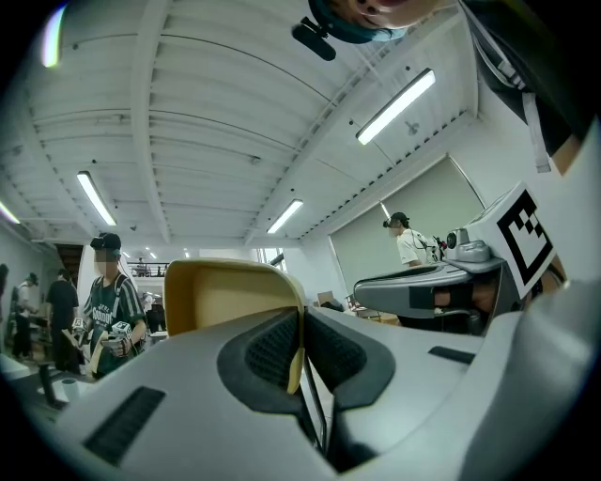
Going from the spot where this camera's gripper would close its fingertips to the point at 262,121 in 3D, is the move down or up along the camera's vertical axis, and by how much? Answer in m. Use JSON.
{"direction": "up", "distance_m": 1.398}

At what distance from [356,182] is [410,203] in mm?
1353

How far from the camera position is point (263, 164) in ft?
6.149

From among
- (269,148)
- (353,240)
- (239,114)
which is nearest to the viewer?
(239,114)

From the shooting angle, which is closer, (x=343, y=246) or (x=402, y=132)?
(x=402, y=132)

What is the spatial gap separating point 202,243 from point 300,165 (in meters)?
2.915

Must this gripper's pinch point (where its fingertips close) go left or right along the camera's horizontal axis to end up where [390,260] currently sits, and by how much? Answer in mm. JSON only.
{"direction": "right", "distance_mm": 2168}

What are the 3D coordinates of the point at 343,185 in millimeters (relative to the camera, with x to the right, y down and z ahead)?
(929, -1141, 2857)

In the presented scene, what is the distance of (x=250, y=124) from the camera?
4.322 ft

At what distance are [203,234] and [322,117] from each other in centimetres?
311.9

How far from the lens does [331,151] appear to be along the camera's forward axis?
1.995 metres

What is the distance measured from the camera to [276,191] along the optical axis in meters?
2.349

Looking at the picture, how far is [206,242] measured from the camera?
10.225 feet

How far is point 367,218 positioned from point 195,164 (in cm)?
367.4

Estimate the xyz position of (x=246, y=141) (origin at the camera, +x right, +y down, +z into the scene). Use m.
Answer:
(-0.644, -1.191, 1.479)

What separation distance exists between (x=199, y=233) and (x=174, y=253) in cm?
95.4

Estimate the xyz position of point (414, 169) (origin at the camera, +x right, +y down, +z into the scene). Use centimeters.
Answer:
(245.7, -148.7, 237.9)

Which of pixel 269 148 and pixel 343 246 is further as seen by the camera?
pixel 343 246

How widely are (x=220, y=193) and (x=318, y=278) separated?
11.799ft

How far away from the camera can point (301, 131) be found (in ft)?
5.194

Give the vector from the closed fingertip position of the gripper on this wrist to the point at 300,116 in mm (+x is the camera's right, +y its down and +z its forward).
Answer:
(10, -1528, 1285)

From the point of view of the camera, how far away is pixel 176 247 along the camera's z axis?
283.6 cm

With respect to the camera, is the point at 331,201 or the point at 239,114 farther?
the point at 331,201

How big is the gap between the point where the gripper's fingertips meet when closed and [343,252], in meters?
4.030

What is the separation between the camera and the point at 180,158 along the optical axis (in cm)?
130.4

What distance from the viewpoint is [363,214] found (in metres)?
3.491

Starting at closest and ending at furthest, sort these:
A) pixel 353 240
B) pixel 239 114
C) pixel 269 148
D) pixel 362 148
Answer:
pixel 239 114 → pixel 269 148 → pixel 362 148 → pixel 353 240
